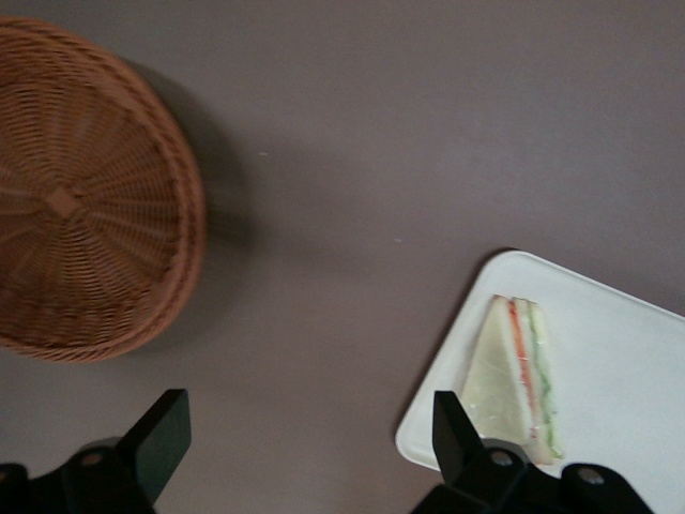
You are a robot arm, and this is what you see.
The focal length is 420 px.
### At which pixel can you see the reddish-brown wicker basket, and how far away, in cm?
column 76, row 203, 39.0 cm

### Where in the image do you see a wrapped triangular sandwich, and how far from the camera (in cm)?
column 513, row 376, 40.3 cm

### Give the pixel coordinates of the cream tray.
column 632, row 342

